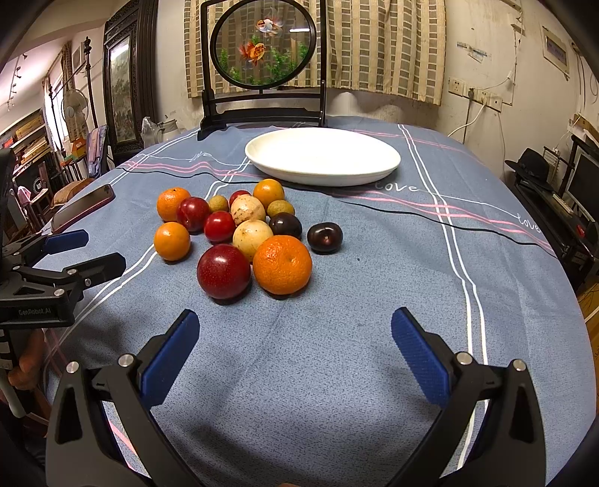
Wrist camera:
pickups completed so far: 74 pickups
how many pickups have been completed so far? 74 pickups have been completed so far.
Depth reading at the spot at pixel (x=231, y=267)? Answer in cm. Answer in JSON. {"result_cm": 15.4}
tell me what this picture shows a gripper reaches over a table with a blue cloth, where a group of mostly round fruits sits in front of a white oval plate and a framed round screen with goldfish on it.
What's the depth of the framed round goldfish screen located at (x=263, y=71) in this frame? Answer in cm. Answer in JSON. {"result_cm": 48.2}
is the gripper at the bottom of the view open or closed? wide open
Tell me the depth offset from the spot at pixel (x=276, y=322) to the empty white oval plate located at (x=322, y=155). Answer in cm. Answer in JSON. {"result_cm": 23.6}
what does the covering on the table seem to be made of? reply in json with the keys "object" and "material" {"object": "table covering", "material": "fabric"}
